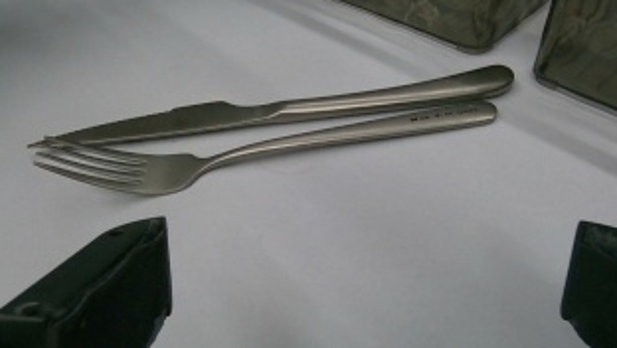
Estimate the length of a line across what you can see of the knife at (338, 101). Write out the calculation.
Physical span ≈ 21.9 cm
Opposite edges: (60, 138), (513, 79)
Span in pixels = √((513 − 60)² + (138 − 79)²) = 457 px
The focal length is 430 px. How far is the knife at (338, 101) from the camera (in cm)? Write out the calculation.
Depth = focal length × physical span ÷ span in pixels = 430 × 21.9 ÷ 457 = 20.6 cm
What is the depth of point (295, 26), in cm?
25.5
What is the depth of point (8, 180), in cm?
20.5
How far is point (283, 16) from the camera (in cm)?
26.5
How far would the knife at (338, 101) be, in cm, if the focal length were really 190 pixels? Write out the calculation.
Depth = focal length × physical span ÷ span in pixels = 190 × 21.9 ÷ 457 = 9.1 cm
